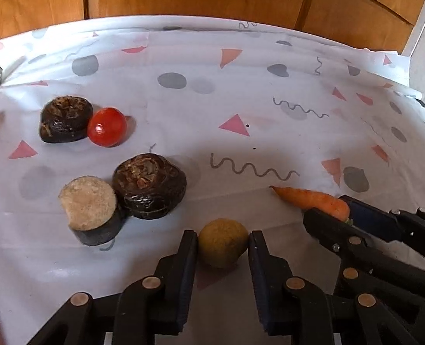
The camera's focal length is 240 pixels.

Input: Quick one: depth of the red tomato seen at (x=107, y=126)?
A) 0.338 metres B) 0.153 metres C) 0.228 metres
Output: B
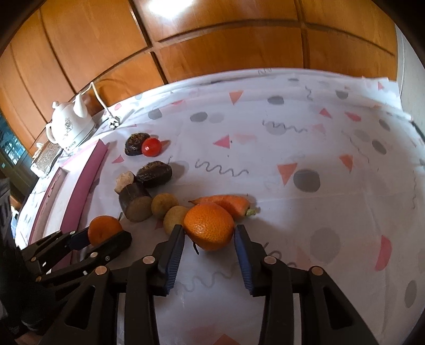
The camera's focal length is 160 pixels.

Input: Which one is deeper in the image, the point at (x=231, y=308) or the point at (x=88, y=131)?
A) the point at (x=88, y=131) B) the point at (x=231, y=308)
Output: A
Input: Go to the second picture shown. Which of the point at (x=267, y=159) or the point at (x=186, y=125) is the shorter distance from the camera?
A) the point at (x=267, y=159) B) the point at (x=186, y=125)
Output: A
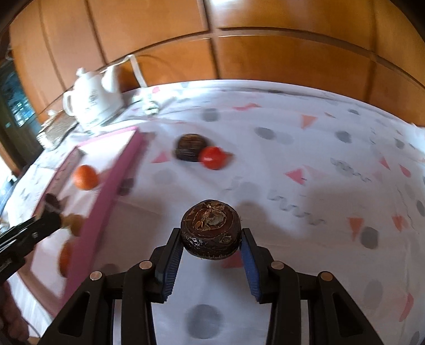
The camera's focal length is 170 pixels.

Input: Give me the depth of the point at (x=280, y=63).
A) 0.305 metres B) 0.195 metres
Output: A
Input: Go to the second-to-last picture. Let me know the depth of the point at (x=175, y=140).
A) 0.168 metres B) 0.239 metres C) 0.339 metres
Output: B
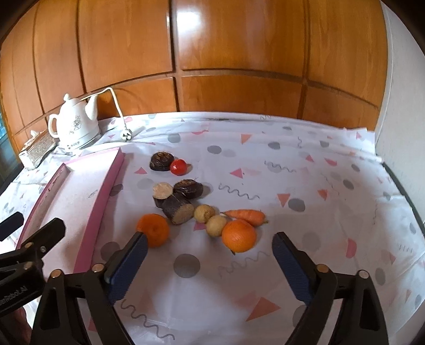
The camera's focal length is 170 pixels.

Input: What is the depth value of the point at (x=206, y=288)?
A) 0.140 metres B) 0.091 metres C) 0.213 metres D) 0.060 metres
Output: A
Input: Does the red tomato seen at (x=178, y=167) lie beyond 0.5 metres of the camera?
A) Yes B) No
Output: B
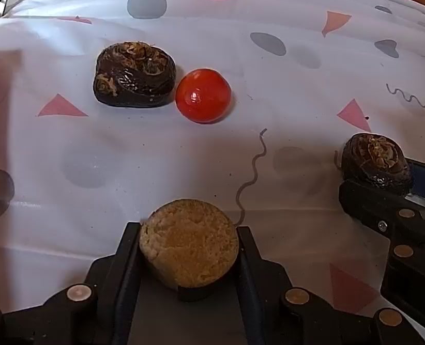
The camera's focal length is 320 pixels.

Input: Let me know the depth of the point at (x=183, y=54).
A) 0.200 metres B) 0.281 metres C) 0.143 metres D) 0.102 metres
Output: A
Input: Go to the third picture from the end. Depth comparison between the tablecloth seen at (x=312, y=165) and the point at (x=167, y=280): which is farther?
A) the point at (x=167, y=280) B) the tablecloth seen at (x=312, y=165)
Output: B
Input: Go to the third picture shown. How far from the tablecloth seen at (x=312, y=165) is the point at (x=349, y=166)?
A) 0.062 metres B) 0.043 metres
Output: A
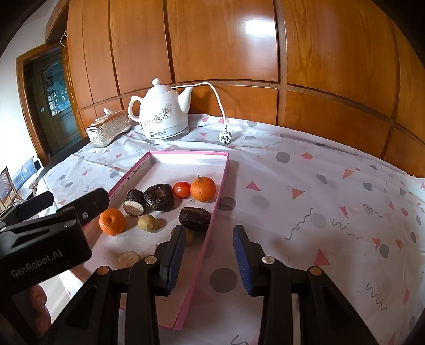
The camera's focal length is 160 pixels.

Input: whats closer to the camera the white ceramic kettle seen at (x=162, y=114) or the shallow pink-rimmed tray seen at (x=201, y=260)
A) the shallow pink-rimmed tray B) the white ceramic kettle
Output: A
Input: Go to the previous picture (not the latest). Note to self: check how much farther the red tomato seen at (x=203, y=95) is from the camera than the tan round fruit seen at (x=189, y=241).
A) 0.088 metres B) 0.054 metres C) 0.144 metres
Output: B
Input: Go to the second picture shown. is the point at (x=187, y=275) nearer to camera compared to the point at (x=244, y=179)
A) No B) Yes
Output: B
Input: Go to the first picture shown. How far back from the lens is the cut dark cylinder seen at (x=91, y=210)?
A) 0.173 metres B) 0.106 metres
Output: B
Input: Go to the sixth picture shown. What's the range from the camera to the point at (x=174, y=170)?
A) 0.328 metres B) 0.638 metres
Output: A
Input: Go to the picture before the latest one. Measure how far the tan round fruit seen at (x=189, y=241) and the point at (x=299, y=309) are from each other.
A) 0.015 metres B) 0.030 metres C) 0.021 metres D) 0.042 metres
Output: D
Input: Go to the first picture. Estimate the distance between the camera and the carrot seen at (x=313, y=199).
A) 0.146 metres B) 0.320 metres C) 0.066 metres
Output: A
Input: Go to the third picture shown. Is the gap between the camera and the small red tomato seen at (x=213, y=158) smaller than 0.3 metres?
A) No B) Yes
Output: B
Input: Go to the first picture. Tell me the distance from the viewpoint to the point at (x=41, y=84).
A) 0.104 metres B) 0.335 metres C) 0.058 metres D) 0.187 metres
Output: D
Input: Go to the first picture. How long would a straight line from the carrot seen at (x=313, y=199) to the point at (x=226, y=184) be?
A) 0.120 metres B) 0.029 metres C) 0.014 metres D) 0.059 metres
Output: D
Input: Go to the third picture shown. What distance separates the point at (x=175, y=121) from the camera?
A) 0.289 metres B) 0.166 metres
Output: A
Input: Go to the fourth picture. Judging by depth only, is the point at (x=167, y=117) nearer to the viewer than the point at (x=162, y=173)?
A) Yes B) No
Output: B
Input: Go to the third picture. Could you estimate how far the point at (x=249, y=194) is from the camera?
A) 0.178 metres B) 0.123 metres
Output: A
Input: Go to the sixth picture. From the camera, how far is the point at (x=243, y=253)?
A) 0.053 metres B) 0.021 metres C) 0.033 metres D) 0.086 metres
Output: D
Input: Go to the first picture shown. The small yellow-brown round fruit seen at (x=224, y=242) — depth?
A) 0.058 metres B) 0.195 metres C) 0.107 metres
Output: C
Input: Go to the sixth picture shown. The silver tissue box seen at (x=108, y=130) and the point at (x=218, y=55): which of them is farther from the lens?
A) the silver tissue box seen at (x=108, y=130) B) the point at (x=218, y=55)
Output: A
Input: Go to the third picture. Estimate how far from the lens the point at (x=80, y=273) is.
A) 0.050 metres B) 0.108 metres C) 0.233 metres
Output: B
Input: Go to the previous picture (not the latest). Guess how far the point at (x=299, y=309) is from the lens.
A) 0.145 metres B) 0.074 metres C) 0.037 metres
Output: B
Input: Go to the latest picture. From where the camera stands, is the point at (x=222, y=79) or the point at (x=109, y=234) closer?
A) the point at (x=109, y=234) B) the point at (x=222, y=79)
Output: A
